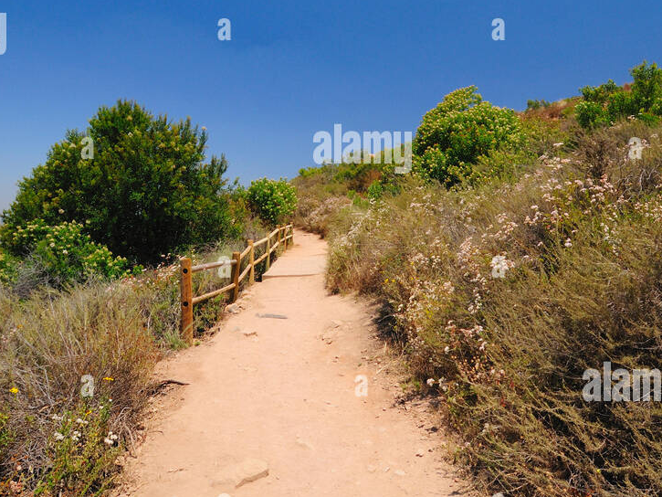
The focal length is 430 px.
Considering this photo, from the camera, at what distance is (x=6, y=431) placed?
4067 mm

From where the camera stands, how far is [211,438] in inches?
204

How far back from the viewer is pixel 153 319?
7.71 metres

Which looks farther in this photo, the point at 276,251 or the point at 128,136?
the point at 276,251

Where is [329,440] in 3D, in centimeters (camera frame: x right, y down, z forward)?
(1, 208, 509)

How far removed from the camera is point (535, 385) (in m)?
3.84

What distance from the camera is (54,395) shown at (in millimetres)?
4825

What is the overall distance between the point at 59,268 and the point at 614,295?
9.88m

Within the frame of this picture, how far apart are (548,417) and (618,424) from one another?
0.62m

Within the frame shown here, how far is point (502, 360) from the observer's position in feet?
14.2

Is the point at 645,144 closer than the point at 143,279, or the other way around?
the point at 645,144

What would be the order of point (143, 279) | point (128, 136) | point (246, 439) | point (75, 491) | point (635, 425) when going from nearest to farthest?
point (635, 425)
point (75, 491)
point (246, 439)
point (143, 279)
point (128, 136)

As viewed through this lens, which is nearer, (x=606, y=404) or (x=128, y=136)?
(x=606, y=404)

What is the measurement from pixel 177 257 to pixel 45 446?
8036mm

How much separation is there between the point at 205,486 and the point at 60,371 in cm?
206

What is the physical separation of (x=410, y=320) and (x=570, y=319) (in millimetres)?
2871

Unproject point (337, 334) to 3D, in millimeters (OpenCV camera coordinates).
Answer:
(157, 1498, 8059)

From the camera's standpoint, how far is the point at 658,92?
1062 centimetres

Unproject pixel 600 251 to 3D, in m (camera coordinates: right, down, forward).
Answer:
(2.54, 0.01, 3.85)

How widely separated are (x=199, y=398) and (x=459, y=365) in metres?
3.40

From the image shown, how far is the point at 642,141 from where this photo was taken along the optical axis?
545 cm

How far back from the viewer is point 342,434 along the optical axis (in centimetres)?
522

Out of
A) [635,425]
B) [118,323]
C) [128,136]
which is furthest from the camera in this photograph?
[128,136]
